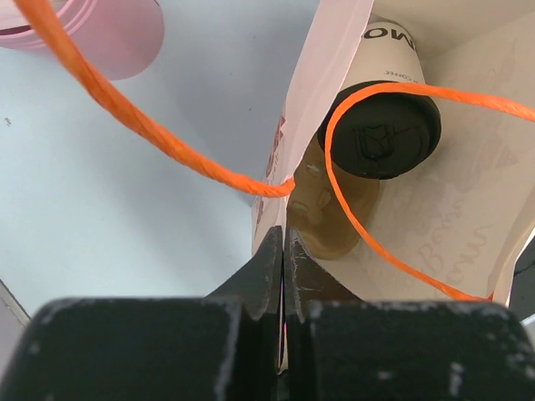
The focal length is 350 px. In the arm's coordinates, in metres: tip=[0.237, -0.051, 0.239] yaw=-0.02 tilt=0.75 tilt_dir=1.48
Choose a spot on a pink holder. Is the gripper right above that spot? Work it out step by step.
Pink holder: pixel (112, 15)
Where the gripper would land: (274, 170)
Gap right in the image ≈ -0.113 m
Gap up in the image ≈ 0.121 m
Image right, in the arm's axes = (cos(yaw), sin(yaw)) = (cos(-0.02), sin(-0.02)) = (1.000, -0.020)
Image up, in the arm's axes = (-sin(yaw), cos(yaw)) = (0.020, 1.000)
Move = gap right · image right + gap up · image up = -0.113 · (1.000, -0.020) + 0.121 · (0.020, 1.000) = (-0.111, 0.123) m
New position = tip + move = (0.237, -0.051) + (-0.111, 0.123) = (0.126, 0.072) m
Distance to move = √((-0.111)² + 0.123²) = 0.166 m
Lined up (within 0.02 m)? 0.166 ≥ 0.02, so no
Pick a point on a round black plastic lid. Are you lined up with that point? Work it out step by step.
Round black plastic lid: pixel (386, 135)
Where the gripper would land: (274, 170)
Gap right in the image ≈ 0.071 m
Gap up in the image ≈ 0.036 m
Image right, in the arm's axes = (cos(yaw), sin(yaw)) = (cos(-0.02), sin(-0.02)) = (1.000, -0.020)
Image up, in the arm's axes = (-sin(yaw), cos(yaw)) = (0.020, 1.000)
Move = gap right · image right + gap up · image up = 0.071 · (1.000, -0.020) + 0.036 · (0.020, 1.000) = (0.072, 0.035) m
New position = tip + move = (0.237, -0.051) + (0.072, 0.035) = (0.309, -0.016) m
Distance to move = √(0.072² + 0.035²) = 0.080 m
Lined up (within 0.02 m)? 0.080 ≥ 0.02, so no
